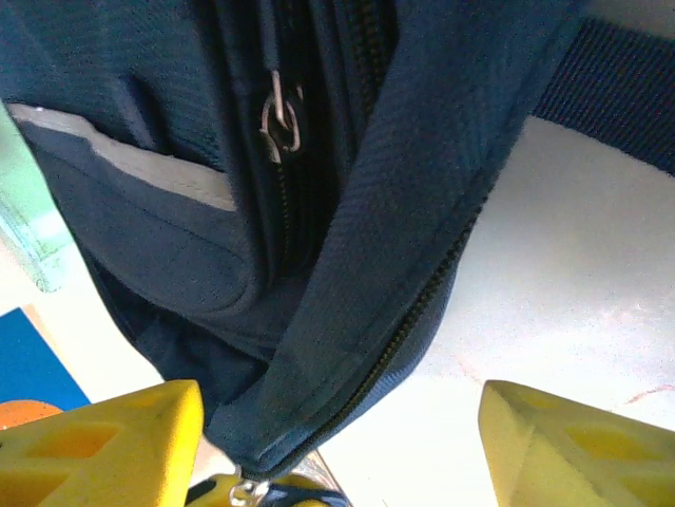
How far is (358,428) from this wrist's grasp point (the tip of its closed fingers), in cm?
21.1

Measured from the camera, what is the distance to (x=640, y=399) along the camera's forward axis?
12.4 cm

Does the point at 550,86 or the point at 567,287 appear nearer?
the point at 550,86

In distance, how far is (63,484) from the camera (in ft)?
0.181

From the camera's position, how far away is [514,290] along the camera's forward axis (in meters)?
0.135

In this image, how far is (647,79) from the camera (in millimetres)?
82

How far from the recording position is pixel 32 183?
1.418 feet

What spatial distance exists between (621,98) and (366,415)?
229 mm

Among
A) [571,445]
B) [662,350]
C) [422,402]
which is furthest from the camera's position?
[422,402]

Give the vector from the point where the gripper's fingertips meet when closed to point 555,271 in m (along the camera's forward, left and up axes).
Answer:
(0.028, -0.064, 0.028)

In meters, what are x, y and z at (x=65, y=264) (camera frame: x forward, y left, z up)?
(0.512, 0.335, -0.016)

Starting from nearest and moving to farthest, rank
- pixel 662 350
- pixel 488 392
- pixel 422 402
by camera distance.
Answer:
pixel 488 392
pixel 662 350
pixel 422 402

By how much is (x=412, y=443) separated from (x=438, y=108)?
8.71 inches

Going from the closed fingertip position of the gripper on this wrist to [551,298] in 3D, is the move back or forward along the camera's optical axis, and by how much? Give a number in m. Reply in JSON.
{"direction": "forward", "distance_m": 0.034}

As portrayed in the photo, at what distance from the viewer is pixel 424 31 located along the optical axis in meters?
0.066

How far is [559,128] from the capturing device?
101mm

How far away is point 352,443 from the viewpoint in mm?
306

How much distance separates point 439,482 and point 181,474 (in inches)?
8.07

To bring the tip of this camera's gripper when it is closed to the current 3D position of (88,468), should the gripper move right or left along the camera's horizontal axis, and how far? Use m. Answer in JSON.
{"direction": "left", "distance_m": 0.037}

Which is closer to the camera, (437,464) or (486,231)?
(486,231)

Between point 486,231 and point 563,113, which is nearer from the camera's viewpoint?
point 563,113

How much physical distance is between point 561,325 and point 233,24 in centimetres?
12.5

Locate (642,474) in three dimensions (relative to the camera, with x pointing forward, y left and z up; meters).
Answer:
(0.058, -0.043, -0.031)

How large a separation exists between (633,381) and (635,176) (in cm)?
6.5

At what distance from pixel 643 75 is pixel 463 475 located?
0.679ft

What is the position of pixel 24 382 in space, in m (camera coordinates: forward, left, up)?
(0.599, 0.453, -0.192)

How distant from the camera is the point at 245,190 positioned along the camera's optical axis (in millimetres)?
108
